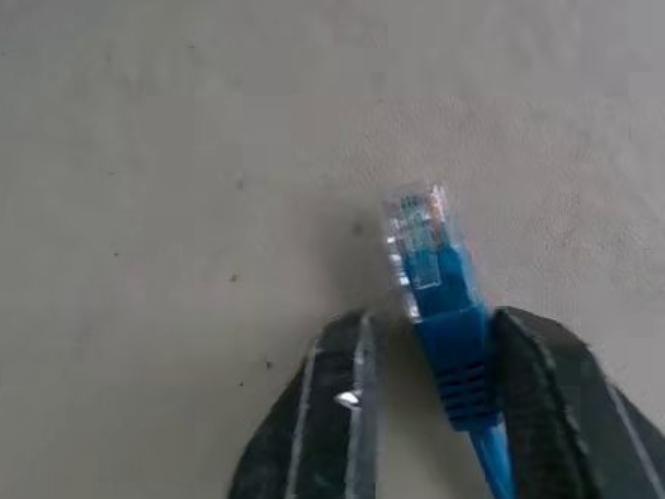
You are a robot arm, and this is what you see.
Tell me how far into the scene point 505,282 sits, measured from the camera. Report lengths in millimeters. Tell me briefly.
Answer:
Relative to the camera, point 505,282 sits at a depth of 106 mm.
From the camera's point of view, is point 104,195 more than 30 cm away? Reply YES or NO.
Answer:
NO.
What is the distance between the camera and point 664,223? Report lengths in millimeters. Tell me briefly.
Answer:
Measured from the camera, point 664,223 is 104 mm away.
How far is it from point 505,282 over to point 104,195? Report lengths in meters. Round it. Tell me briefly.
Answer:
The distance of point 505,282 from point 104,195 is about 0.07 m.
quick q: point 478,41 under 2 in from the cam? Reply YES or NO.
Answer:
NO.
